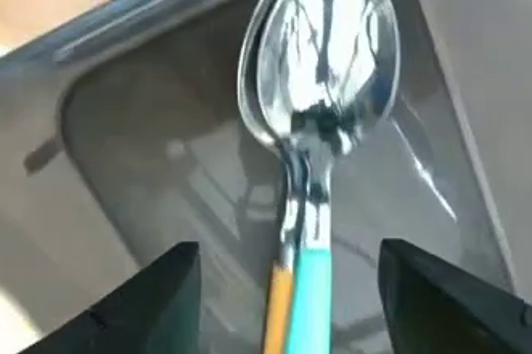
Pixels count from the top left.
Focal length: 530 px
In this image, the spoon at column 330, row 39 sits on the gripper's right.
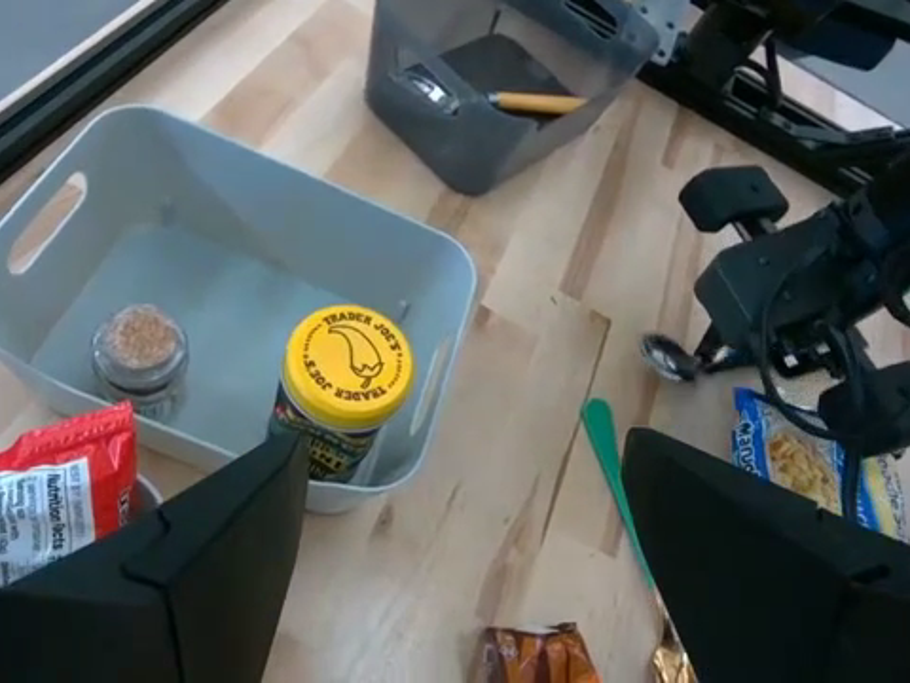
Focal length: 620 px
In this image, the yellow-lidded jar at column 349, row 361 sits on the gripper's left.
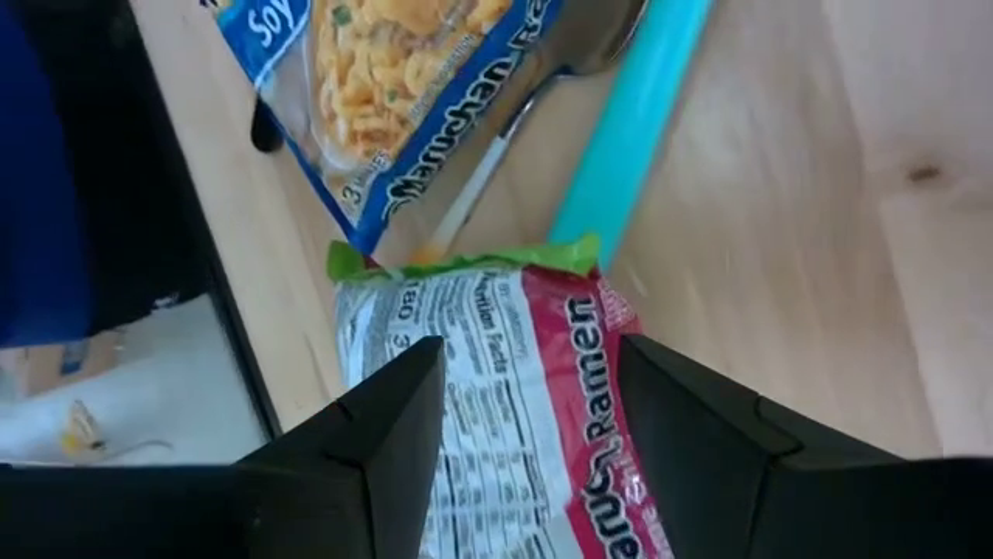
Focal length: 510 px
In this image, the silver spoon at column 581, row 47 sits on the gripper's right.
